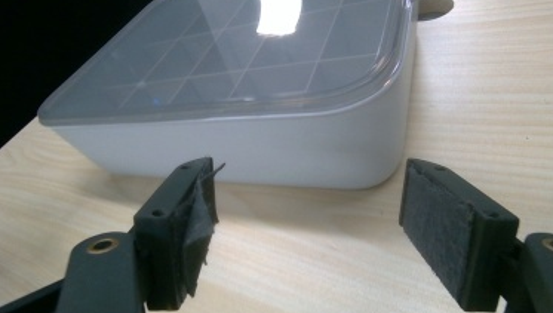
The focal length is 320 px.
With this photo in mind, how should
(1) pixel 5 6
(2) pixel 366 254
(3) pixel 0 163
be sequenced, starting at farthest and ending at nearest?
(1) pixel 5 6
(3) pixel 0 163
(2) pixel 366 254

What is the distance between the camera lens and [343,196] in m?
0.223

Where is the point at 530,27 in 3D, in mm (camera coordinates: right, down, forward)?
(201, -102, 253)

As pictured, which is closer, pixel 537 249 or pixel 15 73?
pixel 537 249

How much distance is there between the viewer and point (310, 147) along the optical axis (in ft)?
0.662

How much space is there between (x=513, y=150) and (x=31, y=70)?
0.935 m

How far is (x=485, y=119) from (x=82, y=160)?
0.414m

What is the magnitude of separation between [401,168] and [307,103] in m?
0.091

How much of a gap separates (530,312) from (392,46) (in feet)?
0.472

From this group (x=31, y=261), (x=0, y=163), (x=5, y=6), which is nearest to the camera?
(x=31, y=261)

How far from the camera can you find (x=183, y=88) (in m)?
0.260

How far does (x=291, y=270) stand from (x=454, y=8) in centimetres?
28.3

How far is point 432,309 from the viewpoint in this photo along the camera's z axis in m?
0.163

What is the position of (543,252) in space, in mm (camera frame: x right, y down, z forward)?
(52, 19, 61)

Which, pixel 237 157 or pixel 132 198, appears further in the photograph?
pixel 132 198

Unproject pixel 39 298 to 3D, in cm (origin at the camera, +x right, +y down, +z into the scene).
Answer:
(-4.6, 2.8, 6.3)

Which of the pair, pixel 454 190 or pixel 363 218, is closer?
pixel 454 190

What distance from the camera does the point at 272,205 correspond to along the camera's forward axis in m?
0.241

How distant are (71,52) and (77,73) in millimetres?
650

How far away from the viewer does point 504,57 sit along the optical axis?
0.245 meters

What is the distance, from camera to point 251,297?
0.667 ft

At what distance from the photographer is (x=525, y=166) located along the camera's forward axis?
189 mm

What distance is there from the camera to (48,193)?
37.1 centimetres
